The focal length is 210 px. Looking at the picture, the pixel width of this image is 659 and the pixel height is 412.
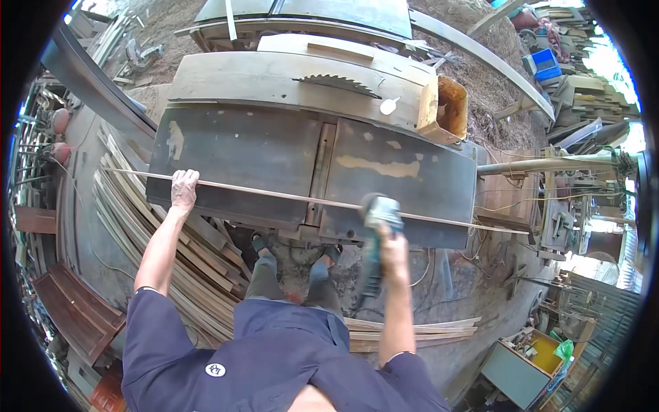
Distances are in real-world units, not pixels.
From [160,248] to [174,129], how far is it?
43.2cm

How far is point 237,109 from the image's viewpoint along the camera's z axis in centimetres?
56.0

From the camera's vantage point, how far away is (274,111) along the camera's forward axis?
574mm

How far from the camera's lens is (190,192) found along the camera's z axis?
474mm

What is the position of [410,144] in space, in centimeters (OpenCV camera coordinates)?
(26.9, -20.1, 65.1)

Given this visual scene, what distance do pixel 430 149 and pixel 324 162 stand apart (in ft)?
1.246

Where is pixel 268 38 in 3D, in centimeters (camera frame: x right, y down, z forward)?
(-21.0, -55.9, 52.5)

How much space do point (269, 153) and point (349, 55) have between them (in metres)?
0.429

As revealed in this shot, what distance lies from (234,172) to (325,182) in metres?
0.273

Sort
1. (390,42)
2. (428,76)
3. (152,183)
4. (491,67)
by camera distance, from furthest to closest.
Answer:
(491,67) > (390,42) > (428,76) > (152,183)

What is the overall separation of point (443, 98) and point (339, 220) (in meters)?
0.537

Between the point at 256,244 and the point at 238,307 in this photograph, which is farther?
the point at 256,244

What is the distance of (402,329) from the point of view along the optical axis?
1.293 ft

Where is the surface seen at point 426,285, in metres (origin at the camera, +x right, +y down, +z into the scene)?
(0.785, 0.656, 1.502)

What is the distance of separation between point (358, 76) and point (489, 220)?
1692 mm

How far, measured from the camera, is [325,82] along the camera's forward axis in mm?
535

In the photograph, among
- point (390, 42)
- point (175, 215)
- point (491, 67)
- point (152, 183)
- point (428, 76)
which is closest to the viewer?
point (175, 215)

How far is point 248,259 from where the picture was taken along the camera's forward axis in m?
1.285

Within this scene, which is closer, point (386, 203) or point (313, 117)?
point (386, 203)

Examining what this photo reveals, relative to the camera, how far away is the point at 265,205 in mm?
594

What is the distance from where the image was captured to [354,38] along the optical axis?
0.782 meters

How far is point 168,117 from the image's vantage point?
20.34 inches

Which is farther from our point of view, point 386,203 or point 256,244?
point 256,244
